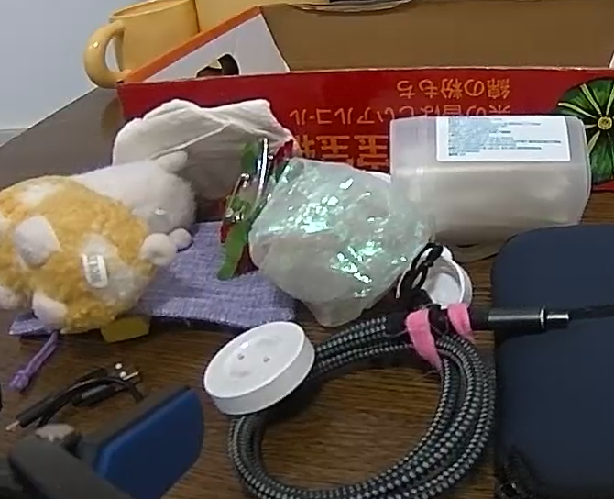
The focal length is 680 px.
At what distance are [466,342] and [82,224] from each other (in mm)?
149

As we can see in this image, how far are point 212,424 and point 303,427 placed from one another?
3.4 centimetres

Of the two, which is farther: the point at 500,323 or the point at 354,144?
the point at 354,144

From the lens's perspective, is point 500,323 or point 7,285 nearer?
point 500,323

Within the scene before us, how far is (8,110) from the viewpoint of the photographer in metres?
1.179

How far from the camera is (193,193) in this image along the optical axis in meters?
0.352

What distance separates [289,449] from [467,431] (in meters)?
0.063

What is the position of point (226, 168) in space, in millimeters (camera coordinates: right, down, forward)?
(-42, -41, 347)

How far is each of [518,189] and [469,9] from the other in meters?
0.309

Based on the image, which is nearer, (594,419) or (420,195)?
(594,419)

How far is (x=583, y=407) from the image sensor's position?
183 millimetres

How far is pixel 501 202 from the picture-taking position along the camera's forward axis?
0.272m

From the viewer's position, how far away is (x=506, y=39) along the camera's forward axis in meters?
0.522

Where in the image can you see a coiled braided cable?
[371,440]

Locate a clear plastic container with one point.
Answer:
[490,165]

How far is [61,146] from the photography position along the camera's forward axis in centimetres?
55.7

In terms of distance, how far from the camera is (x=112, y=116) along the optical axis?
602mm

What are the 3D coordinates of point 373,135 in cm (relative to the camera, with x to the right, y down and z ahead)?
(3.5, -6.1, 36.4)

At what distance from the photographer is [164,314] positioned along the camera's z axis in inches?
11.30

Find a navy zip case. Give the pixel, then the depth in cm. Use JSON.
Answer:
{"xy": [591, 358], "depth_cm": 19.7}
